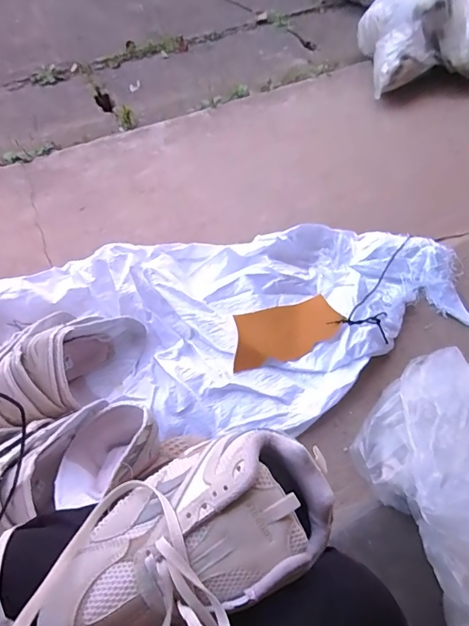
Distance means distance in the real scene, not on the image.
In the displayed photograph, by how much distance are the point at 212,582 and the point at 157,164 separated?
113.9 centimetres

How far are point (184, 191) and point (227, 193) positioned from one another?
0.381ft

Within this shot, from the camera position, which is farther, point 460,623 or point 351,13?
point 351,13

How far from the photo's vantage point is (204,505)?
29.8 centimetres

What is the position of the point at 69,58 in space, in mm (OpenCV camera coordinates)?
(-619, -945, 1639)

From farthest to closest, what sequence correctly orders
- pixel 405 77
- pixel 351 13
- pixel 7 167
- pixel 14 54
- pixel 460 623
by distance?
pixel 351 13
pixel 14 54
pixel 405 77
pixel 7 167
pixel 460 623

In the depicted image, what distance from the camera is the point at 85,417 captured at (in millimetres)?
698

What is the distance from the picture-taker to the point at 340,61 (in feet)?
5.315

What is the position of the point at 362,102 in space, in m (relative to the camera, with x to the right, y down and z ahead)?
(0.402, -0.657, 1.386)

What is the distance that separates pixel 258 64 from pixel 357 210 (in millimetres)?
771

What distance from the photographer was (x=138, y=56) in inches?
65.00

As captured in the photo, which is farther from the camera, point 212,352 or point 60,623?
point 212,352

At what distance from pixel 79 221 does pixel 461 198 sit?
104.7 centimetres

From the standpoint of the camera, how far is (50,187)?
1150 mm

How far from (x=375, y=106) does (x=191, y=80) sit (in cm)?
63.9

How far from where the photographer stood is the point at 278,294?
918mm

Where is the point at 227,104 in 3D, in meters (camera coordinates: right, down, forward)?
(-0.024, -0.674, 1.423)

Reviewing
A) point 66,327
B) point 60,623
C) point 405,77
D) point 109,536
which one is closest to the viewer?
point 60,623

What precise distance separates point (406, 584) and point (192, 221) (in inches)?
35.62

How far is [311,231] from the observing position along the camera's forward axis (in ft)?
3.259

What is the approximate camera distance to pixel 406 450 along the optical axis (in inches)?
27.49

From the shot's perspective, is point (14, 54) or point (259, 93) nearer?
point (259, 93)

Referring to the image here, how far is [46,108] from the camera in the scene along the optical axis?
4.634 ft
